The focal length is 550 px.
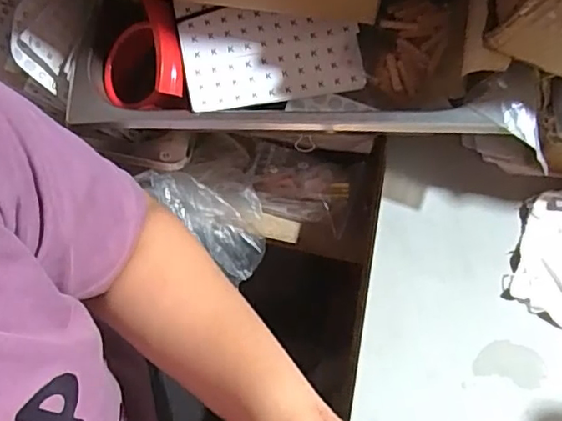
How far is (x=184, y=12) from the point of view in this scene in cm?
38.2

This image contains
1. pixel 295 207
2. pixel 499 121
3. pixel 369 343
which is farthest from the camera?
pixel 295 207

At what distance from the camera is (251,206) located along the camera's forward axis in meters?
0.467

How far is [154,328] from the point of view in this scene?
342 mm

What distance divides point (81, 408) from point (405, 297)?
0.727 feet

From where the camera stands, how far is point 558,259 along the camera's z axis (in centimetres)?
40.4

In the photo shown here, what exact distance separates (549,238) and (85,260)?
322 millimetres

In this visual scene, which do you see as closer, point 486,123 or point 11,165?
point 11,165

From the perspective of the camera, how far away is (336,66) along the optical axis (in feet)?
1.279

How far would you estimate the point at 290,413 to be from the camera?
29.2 cm

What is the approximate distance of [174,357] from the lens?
0.342 metres

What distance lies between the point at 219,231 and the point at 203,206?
28 mm

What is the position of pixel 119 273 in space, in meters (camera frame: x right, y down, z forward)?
(-0.106, 0.041, 0.353)

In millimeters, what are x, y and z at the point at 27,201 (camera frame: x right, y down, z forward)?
(-118, -4, 247)

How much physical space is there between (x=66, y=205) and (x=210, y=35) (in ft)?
0.558

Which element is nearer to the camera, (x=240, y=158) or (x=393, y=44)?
(x=393, y=44)

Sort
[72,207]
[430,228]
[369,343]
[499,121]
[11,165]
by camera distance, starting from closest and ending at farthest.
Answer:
[11,165]
[72,207]
[499,121]
[369,343]
[430,228]

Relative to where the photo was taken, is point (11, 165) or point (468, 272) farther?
point (468, 272)

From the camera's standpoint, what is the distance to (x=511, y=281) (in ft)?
1.307

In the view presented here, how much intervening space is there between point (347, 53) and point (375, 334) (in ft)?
0.648

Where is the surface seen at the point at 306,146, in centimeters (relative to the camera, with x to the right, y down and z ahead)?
(2.2, -6.0, 50.3)

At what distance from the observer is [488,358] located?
0.376 meters

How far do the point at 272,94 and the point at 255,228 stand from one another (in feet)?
0.476
